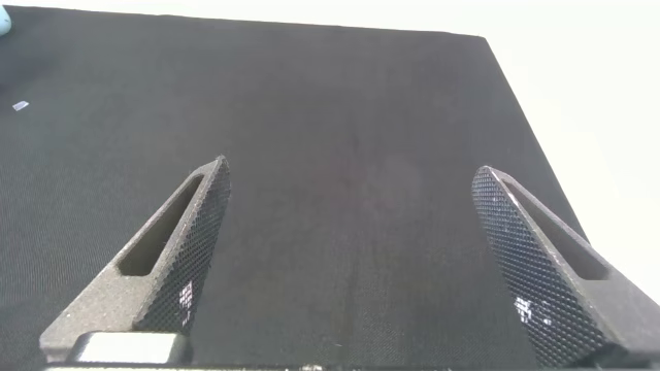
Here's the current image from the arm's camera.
The point at (50, 227) is how far from the camera? Reply in plain English. I'd say 32.1 cm.
Which is at less depth: the point at (73, 280) or the point at (612, 331)? Reply in plain English. That would be the point at (612, 331).
Is the point at (60, 266) at less than 44 cm from the camera? (Y/N) Y
The point at (41, 77) closer than 20 cm to the lens? (Y/N) N
Compared with the point at (182, 260), is the point at (299, 201) closer to the camera? (Y/N) N
